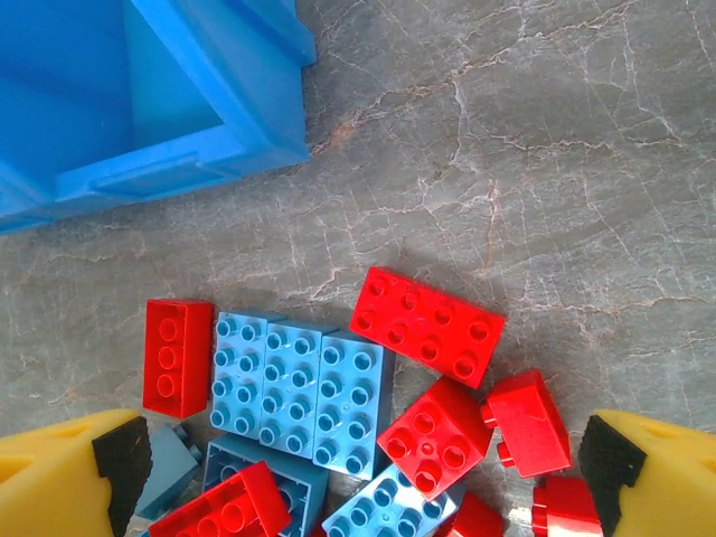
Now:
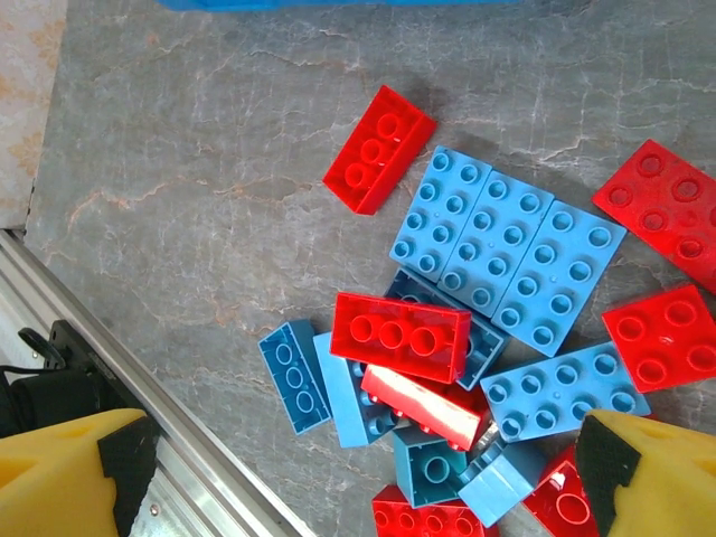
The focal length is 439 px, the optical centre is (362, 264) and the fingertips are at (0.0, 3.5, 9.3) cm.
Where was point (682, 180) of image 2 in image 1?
[404, 294]
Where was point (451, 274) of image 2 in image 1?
[264, 429]
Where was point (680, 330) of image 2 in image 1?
[432, 435]
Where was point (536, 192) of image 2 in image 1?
[305, 335]
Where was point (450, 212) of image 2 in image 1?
[245, 371]
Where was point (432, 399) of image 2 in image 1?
out of view
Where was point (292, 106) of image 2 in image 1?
[100, 300]
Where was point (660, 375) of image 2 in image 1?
[432, 482]
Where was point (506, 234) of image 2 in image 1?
[294, 379]
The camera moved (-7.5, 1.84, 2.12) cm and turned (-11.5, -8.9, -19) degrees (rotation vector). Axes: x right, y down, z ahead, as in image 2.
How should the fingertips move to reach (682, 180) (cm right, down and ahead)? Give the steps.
Same point in image 1: (404, 294)
Lens distortion: small
Corrected for the turn = (404, 294) rotated by (11.5, 8.9, 19) degrees = (476, 231)
Disparity in x = 476 − 682 = -206 px
Pixels from centre = 476 − 362 = 114 px
Depth = (focal length × move right − pixels from centre × move ahead) ÷ disparity = (439 × (-7.5) − 114 × 2.12) ÷ (-206) = (-3292.5 − 241.68) ÷ (-206) = -3534.18 ÷ (-206) = 17.2 cm
Right of the camera ≈ 12.8 cm
Down from the camera ≈ -3.3 cm
From the fingertips = (right, down, depth) − fingertips = (12.8, -3.3, 17.2) − (0.0, 3.5, 9.3) = (12.8, -6.8, 7.9) cm
Between the fingers? no
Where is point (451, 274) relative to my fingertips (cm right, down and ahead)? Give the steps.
Same point in image 1: (264, 429)
Lens distortion: small
Corrected for the turn = (264, 429) rotated by (11.5, 8.9, 19) degrees = (305, 306)
Disparity in x = 305 − 451 = -146 px
Pixels from centre = 305 − 362 = -57 px
Depth = (focal length × move right − pixels from centre × move ahead) ÷ disparity = (439 × (-7.5) − (-57) × 2.12) ÷ (-146) = (-3292.5 − (-120.84)) ÷ (-146) = -3171.66 ÷ (-146) = 21.7 cm
Right of the camera = (x − centre x) × depth ÷ focal length = (451 − 362) × 21.7 ÷ 439 = 4.4 cm
Down from the camera = (y − centre y) × depth ÷ focal length = (274 − 264) × 21.7 ÷ 439 = 0.5 cm
From the fingertips = (right, down, depth) − fingertips = (4.4, 0.5, 21.7) − (0.0, 3.5, 9.3) = (4.4, -3.0, 12.4) cm
Between the fingers? no
